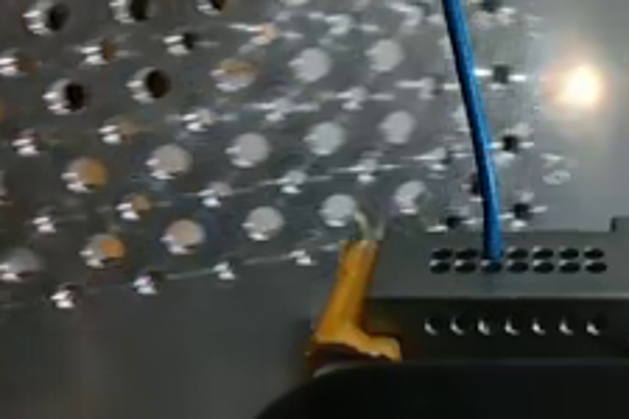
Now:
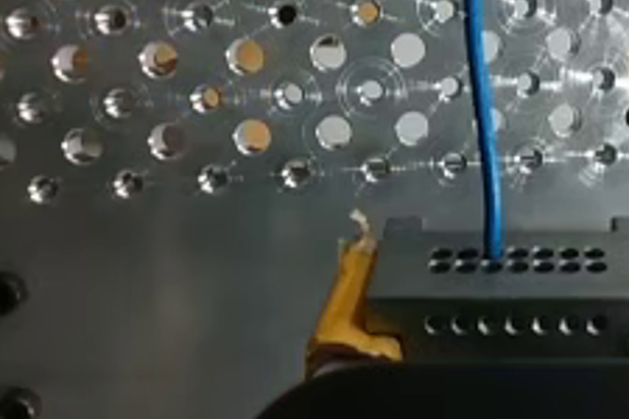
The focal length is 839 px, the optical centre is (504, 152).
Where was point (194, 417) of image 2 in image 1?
out of view
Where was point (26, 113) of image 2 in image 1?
out of view
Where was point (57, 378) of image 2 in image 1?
out of view
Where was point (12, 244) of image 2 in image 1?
out of view
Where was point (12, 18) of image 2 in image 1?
out of view
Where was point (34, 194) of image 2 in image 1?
out of view
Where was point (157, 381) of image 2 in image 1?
out of view
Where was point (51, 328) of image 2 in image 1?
out of view
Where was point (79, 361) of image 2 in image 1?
out of view
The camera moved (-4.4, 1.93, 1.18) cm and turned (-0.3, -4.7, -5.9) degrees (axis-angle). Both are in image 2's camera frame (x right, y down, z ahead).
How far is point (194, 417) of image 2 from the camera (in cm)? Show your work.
In image 1: out of view, so can't triangulate
Depth ≈ 21.8 cm
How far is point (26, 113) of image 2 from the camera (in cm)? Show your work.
In image 1: out of view, so can't triangulate
Depth ≈ 20.3 cm
